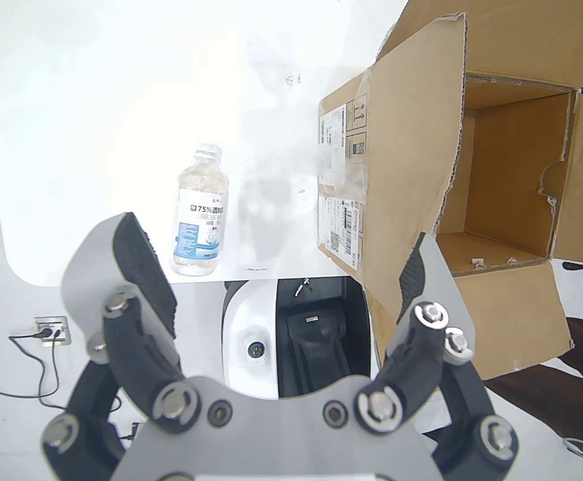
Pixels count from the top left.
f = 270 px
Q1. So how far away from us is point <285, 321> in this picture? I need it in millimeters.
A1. roughly 906 mm

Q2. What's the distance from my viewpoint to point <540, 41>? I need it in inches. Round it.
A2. roughly 10 in

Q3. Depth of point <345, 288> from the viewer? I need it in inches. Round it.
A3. roughly 37 in

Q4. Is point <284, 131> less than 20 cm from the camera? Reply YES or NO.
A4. NO

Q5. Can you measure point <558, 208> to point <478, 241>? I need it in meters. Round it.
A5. roughly 0.12 m

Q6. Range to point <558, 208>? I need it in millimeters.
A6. roughly 366 mm

